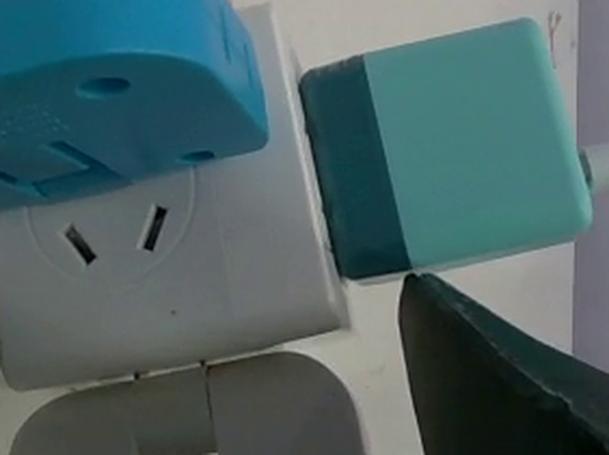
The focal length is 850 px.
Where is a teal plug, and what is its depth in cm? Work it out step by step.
Position in the image: (441, 136)
Edges: (422, 41), (470, 262)
Apparent size = sqrt((470 - 422)^2 + (262 - 41)^2) = 226 px
True size ≈ 4.0 cm
Distance from the camera = focal length * true size / apparent size = 850 * 4.0 / 226 = 15.0 cm
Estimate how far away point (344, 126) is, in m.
0.152
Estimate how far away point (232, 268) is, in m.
0.137
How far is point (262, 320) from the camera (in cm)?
13.6
